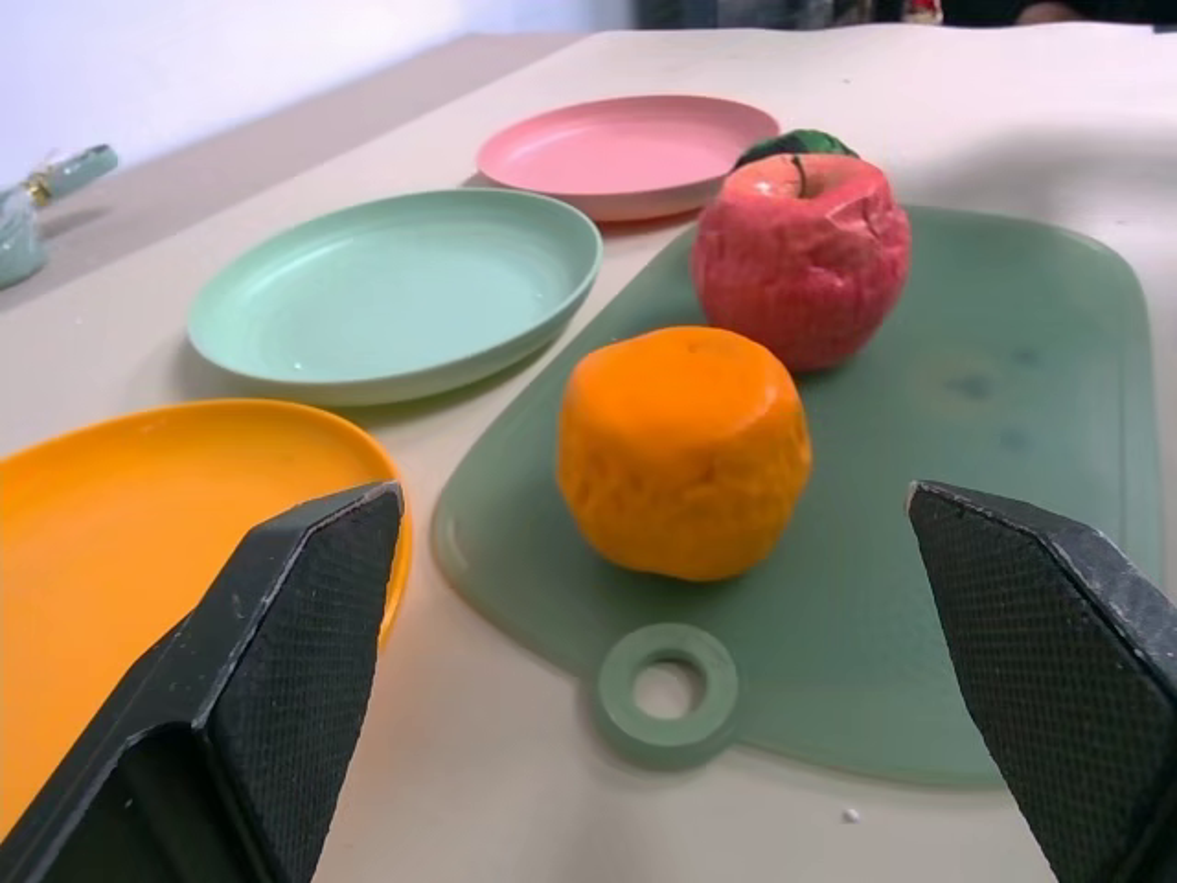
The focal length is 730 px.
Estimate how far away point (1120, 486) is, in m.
0.219
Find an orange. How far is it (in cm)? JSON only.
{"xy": [681, 449], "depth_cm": 17.3}
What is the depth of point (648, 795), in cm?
16.4
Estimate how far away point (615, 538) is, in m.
0.190
